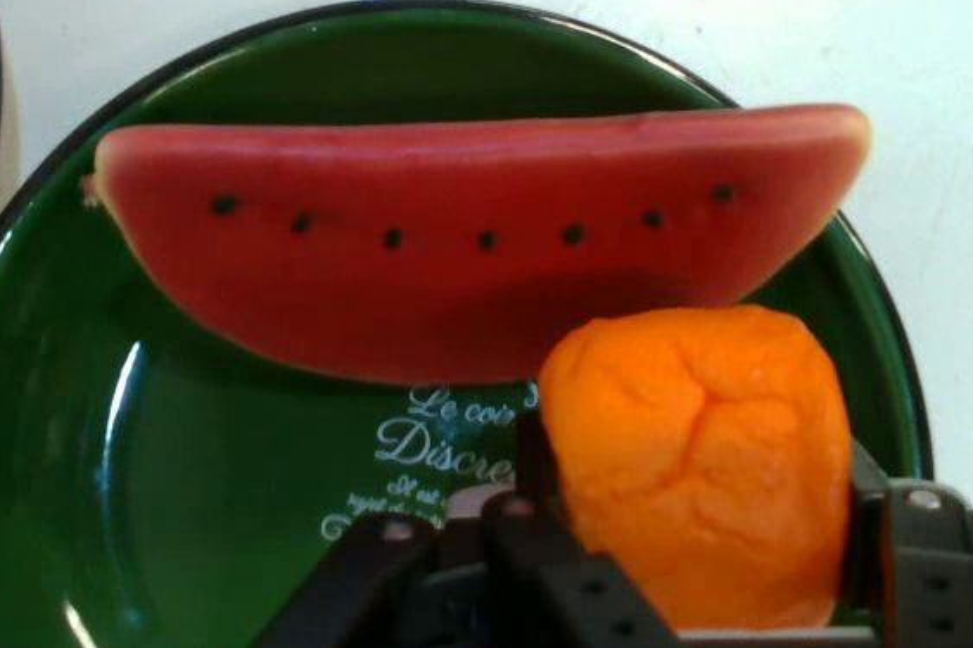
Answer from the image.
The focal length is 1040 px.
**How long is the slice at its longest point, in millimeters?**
~141 millimeters.

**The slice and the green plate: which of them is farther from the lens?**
The green plate.

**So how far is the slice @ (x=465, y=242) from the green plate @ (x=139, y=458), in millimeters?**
~104 millimeters.

